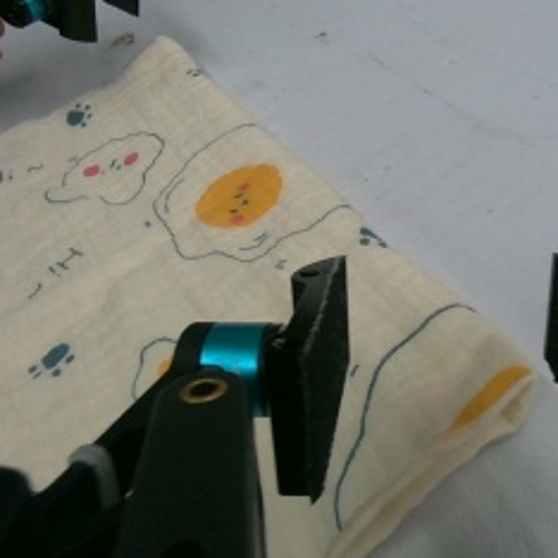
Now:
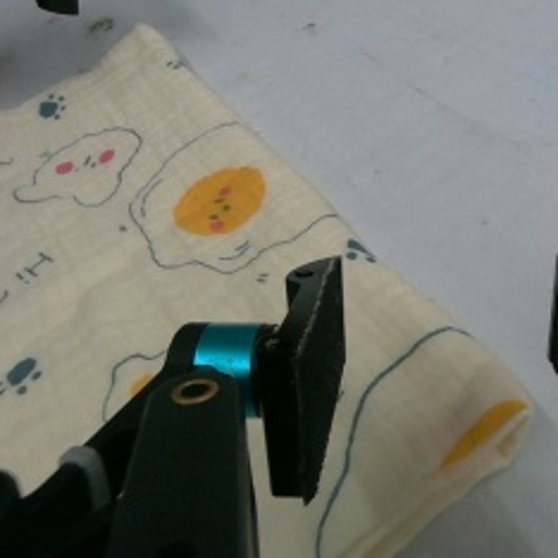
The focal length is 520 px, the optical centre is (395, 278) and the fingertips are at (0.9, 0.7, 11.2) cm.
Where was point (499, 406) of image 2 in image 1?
[505, 372]
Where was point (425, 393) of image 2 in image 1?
[435, 363]
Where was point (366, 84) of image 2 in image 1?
[375, 86]
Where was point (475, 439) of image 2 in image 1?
[484, 403]
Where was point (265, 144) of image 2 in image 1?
[281, 143]
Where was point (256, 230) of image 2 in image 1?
[273, 221]
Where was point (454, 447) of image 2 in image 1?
[464, 410]
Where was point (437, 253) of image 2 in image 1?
[445, 239]
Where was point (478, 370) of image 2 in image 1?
[484, 341]
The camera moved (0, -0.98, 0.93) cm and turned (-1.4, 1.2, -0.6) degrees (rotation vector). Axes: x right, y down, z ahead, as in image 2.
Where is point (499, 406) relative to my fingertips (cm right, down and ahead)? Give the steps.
Match in image 1: (505, 372)
Lens distortion: small
Corrected for the turn = (505, 372) rotated by (1.4, -1.2, 0.6) degrees = (492, 360)
Shift in y = 360 - 406 = -46 px
Pixels from centre = 360 - 278 = 82 px
Depth = (focal length × move down - pixels from centre × move ahead) / shift = (520 × (-0.98) - 82 × 0.93) / (-46) = (-509.6 - 76.26) / (-46) = -585.86 / (-46) = 12.7 cm
Right of the camera = (x - centre x) × depth / focal length = (499 - 395) × 12.7 / 520 = 2.5 cm
Down from the camera = (y - centre y) × depth / focal length = (406 - 278) × 12.7 / 520 = 3.1 cm
From the fingertips = (right, down, depth) - fingertips = (2.5, 3.1, 12.7) - (0.9, 0.7, 11.2) = (1.6, 2.4, 1.5) cm
If I closed now, would that point be between the fingertips? no
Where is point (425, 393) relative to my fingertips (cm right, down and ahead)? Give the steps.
Match in image 1: (435, 363)
Lens distortion: small
Corrected for the turn = (435, 363) rotated by (1.4, -1.2, 0.6) degrees = (423, 350)
Shift in y = 350 - 393 = -43 px
Pixels from centre = 350 - 278 = 72 px
Depth = (focal length × move down - pixels from centre × move ahead) / shift = (520 × (-0.98) - 72 × 0.93) / (-43) = (-509.6 - 66.96) / (-43) = -576.56 / (-43) = 13.4 cm
Right of the camera = (x - centre x) × depth / focal length = (425 - 395) × 13.4 / 520 = 0.8 cm
Down from the camera = (y - centre y) × depth / focal length = (393 - 278) × 13.4 / 520 = 3.0 cm
From the fingertips = (right, down, depth) - fingertips = (0.8, 3.0, 13.4) - (0.9, 0.7, 11.2) = (-0.1, 2.3, 2.2) cm
If I closed now, would that point be between the fingertips? no
